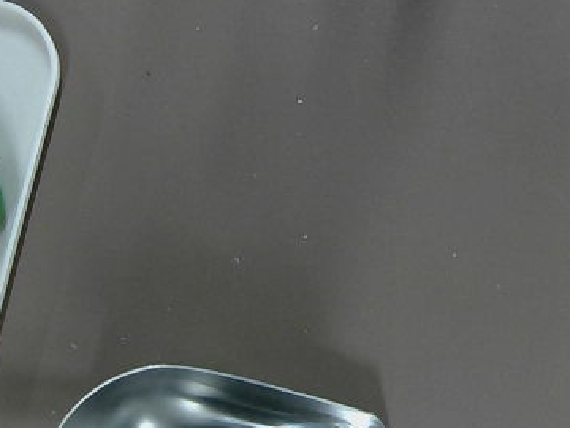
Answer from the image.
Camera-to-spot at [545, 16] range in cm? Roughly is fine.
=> ~34 cm.
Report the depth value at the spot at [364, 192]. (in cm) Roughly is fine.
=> ~34 cm.
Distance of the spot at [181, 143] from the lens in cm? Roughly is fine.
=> ~35 cm.
